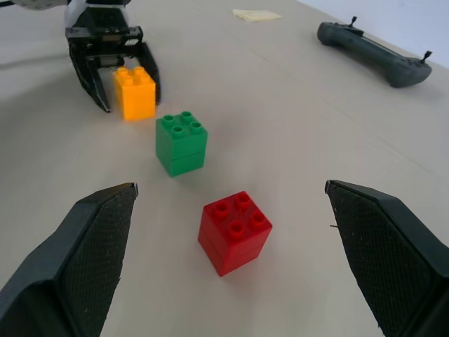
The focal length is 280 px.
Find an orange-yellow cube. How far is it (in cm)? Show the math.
Position in the image: (135, 86)
Endpoints: (133, 69), (139, 119)
Apparent span = √((139 − 133)² + (119 − 69)²) = 50 px
Actual span ≈ 4.7 cm
Distance from the camera = focal length × actual span ÷ apparent span = 280 × 4.7 ÷ 50 = 26.3 cm
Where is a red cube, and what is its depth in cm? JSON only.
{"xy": [234, 228], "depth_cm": 16.1}
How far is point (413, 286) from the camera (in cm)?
6.1
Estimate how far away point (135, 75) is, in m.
0.261
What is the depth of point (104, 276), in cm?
7.2
